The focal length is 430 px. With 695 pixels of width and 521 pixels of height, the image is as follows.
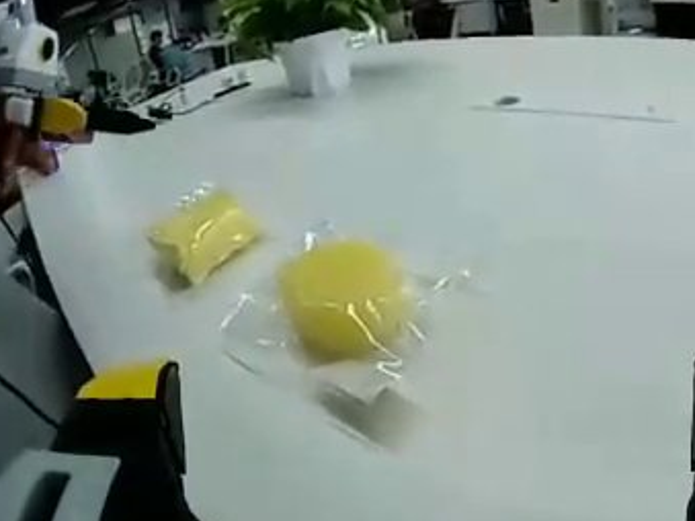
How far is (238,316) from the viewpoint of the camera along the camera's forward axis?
0.326 metres

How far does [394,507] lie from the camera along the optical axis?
0.179m

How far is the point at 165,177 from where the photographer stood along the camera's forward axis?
0.667 meters

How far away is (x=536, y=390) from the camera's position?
0.206 meters

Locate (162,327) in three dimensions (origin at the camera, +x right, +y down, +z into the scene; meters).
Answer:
(-0.156, 0.061, 0.339)

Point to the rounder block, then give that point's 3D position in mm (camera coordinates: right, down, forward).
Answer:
(347,298), at (0, 22, 251)

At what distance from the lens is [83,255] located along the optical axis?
500 millimetres

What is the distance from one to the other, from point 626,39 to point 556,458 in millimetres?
994

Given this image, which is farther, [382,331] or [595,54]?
[595,54]

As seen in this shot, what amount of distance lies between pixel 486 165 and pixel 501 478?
331mm

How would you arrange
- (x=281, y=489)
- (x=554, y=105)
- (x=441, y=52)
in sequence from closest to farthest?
(x=281, y=489), (x=554, y=105), (x=441, y=52)

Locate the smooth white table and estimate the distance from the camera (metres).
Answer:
(661, 269), 0.234 metres

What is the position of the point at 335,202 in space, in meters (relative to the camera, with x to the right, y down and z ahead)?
(-0.013, -0.059, 0.439)

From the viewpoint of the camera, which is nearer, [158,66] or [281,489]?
[281,489]

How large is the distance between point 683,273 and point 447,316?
0.533ft

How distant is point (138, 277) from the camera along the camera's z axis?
417 mm

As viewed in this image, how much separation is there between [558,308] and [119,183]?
0.751m

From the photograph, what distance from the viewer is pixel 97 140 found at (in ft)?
4.002

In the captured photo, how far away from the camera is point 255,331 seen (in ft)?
1.014
